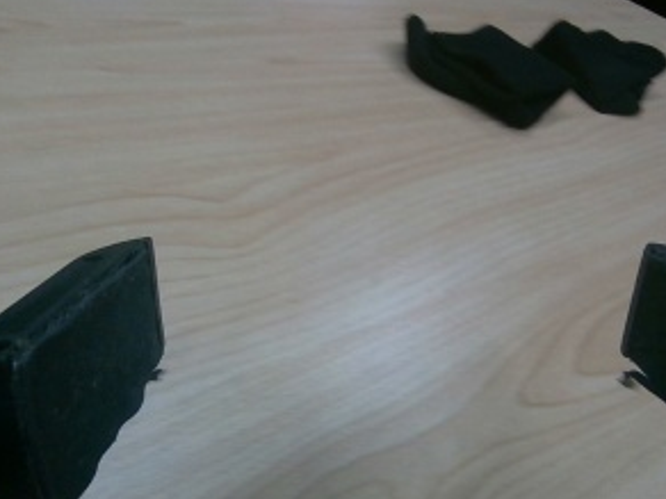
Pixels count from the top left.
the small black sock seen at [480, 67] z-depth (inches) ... 11.2
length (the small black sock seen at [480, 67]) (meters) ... 0.100
